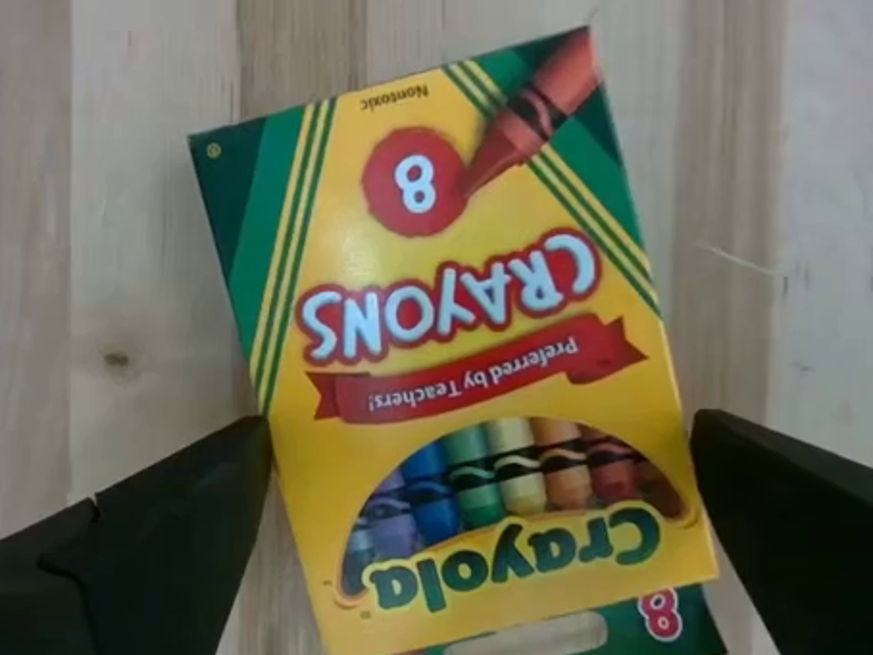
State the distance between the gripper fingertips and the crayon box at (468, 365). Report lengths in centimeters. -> 1.7 cm
